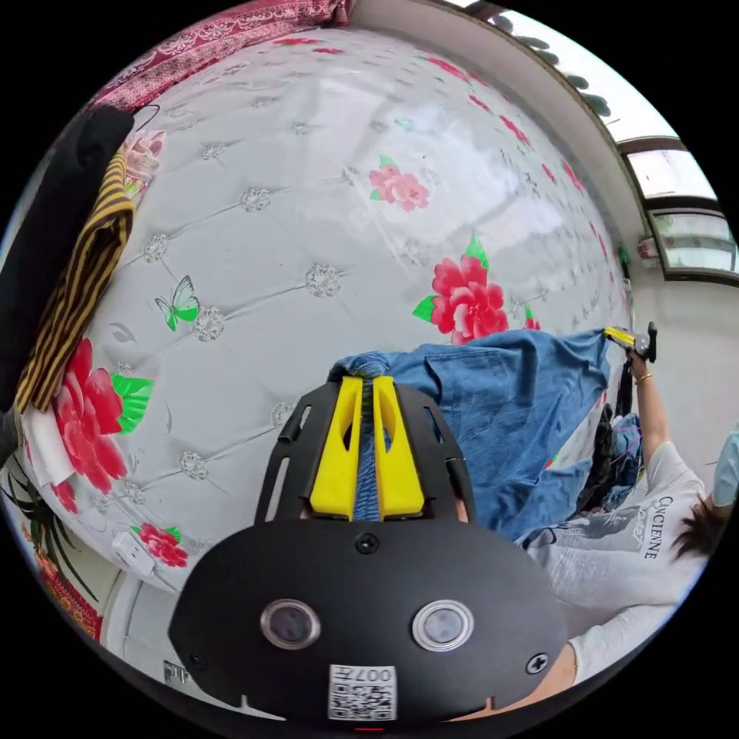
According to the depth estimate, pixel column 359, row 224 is 17.9 cm from the camera.
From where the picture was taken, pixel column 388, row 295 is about 19.6 cm away.
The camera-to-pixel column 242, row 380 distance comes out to 16.0 cm.
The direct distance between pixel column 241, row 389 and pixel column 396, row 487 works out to 15.2 cm.
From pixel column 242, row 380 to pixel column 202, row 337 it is 5.1 cm.
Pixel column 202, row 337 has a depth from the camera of 14.4 cm.
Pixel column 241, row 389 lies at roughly 16.0 cm from the camera.
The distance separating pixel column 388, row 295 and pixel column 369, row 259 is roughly 3.8 cm.
